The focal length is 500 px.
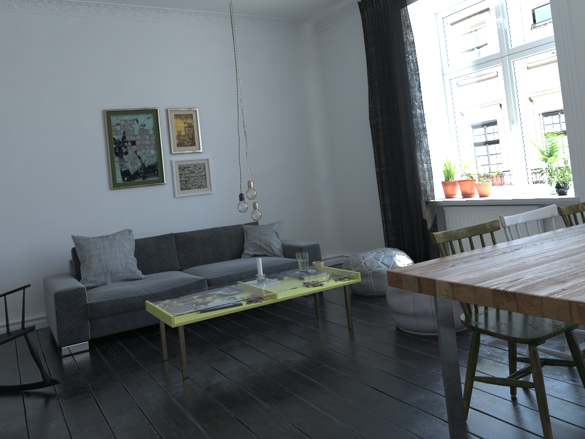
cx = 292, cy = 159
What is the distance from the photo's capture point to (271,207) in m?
5.98

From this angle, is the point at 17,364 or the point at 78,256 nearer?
the point at 17,364

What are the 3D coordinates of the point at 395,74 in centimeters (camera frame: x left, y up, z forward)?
(-106, 87, 515)

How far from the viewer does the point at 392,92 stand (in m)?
5.23

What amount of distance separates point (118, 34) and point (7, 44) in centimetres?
104

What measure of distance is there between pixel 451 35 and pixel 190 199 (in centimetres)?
329

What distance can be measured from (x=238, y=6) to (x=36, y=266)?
335 centimetres

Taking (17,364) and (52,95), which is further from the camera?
(52,95)

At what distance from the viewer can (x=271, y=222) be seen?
19.6ft

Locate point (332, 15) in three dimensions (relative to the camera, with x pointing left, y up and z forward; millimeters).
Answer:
(-494, 1764, 6175)

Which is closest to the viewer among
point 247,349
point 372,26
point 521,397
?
point 521,397

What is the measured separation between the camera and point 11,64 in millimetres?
4728

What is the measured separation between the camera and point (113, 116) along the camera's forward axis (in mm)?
5156

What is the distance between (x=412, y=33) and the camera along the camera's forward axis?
497 centimetres

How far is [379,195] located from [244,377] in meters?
3.01

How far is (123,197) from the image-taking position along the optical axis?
513 centimetres

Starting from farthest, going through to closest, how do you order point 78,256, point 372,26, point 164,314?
point 372,26 → point 78,256 → point 164,314

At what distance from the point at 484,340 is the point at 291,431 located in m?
1.50

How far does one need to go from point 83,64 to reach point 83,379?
3.09 m

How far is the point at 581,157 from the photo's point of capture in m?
3.71

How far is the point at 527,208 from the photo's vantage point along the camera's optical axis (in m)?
4.16

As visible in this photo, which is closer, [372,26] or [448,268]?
[448,268]

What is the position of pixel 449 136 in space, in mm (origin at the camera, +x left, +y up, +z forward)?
(-1682, 248, 5395)
